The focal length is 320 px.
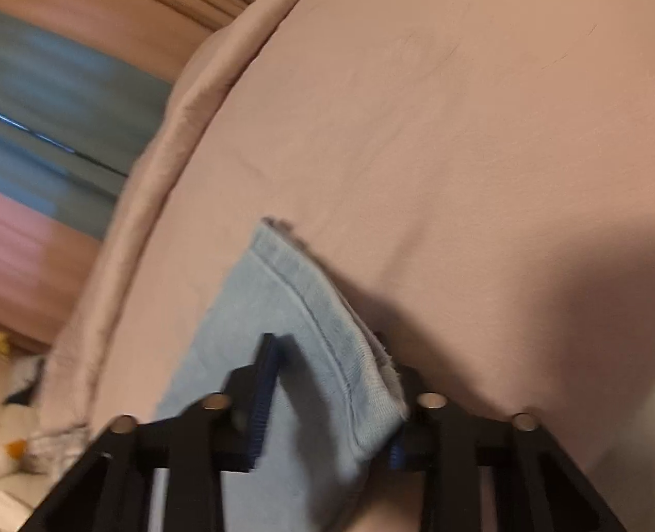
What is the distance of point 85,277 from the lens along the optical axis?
1.27m

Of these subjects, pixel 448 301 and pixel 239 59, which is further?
pixel 239 59

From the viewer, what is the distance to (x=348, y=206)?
0.20 m

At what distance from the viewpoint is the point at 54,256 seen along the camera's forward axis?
3.739 ft

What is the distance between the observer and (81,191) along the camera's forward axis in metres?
1.10

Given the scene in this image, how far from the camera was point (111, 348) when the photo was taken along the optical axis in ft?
2.32

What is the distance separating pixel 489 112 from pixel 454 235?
72mm

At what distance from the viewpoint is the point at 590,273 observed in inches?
3.32

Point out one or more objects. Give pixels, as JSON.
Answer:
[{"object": "leg hem", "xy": [337, 361]}]

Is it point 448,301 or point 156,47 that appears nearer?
point 448,301

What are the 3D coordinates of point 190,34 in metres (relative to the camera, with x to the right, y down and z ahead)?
(-0.581, -0.988, 0.999)

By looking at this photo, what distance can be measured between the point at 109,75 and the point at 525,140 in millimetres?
1480

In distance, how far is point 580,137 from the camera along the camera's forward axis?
0.312 feet

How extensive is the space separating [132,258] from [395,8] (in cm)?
69.1

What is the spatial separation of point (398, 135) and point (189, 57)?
1340 millimetres

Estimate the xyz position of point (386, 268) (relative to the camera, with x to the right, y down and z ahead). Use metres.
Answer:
(0.029, 0.001, 0.159)

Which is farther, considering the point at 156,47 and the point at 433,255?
the point at 156,47

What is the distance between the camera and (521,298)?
0.10m
